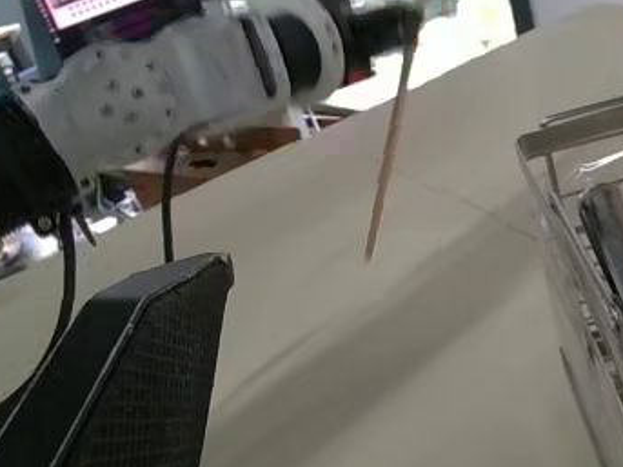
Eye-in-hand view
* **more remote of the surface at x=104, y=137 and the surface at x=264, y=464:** The surface at x=264, y=464.
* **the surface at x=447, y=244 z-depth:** 519mm.
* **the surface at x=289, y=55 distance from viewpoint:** 363mm.
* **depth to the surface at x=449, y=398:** 383mm.
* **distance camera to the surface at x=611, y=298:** 186mm.
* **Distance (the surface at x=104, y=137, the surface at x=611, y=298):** 239mm.
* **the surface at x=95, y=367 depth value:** 68mm.
